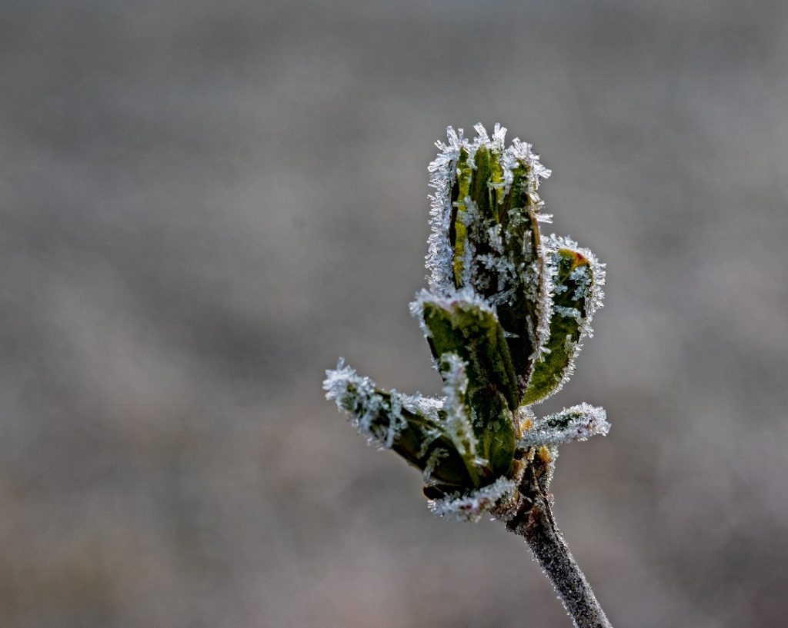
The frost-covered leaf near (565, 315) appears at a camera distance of 84 mm.
